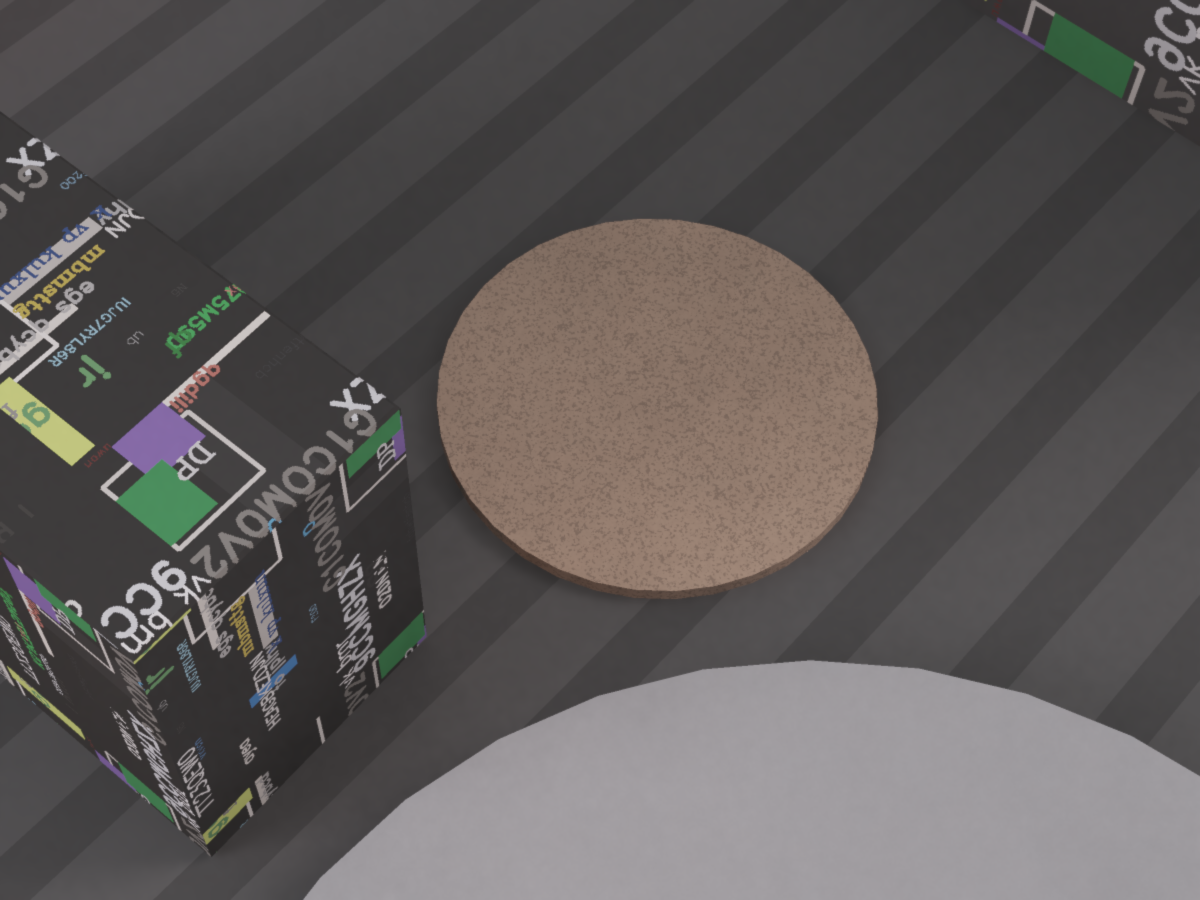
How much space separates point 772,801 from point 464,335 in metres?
0.139

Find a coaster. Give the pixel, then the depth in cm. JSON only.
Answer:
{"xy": [657, 408], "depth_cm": 48.5}

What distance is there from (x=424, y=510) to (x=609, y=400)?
5.1cm

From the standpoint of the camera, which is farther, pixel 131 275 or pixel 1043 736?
pixel 1043 736

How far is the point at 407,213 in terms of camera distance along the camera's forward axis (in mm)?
518

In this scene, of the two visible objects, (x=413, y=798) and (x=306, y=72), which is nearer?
(x=413, y=798)

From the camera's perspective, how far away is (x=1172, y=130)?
53.8 cm

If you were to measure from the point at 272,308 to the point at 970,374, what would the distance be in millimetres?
169

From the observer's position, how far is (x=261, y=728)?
41.1 centimetres

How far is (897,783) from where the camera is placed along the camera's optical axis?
0.428 metres

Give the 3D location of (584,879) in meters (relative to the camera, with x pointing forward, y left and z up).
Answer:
(0.419, 0.003, -0.087)

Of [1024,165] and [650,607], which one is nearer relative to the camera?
[650,607]

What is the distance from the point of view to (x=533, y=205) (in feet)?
1.708

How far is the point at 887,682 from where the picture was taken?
43.3cm

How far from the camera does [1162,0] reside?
0.509 m

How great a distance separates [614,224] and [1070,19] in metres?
0.132

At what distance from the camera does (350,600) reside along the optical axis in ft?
1.345

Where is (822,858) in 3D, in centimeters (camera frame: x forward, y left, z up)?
(42.4, -4.6, -8.4)
